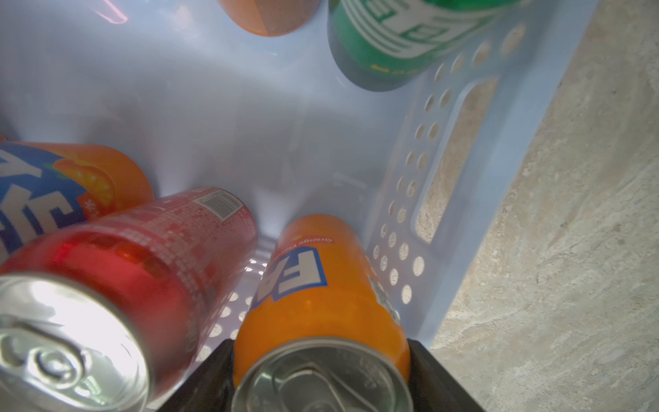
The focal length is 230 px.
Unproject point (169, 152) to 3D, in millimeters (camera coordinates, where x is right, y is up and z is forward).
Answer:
(-103, 42, 159)

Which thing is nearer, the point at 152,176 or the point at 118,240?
the point at 118,240

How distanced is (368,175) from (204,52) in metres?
0.128

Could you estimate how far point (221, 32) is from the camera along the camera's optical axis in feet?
0.462

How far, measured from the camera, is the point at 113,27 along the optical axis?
139 millimetres

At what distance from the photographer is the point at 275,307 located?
0.262 ft

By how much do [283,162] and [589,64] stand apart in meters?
0.207

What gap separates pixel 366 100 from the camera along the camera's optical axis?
0.498 feet

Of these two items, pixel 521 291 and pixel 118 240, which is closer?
pixel 118 240

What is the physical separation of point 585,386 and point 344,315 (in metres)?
0.317

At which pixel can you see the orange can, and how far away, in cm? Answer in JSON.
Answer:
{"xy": [321, 285], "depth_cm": 8.4}

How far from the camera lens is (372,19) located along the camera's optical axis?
7.4 centimetres

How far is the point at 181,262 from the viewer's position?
0.281 feet

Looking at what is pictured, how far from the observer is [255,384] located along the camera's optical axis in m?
0.072

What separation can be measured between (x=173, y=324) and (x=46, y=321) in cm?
3.1

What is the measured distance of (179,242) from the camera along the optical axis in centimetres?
9.1

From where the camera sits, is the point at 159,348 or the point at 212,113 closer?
the point at 159,348

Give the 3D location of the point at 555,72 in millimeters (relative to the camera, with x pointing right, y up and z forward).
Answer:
(78, 45, 77)
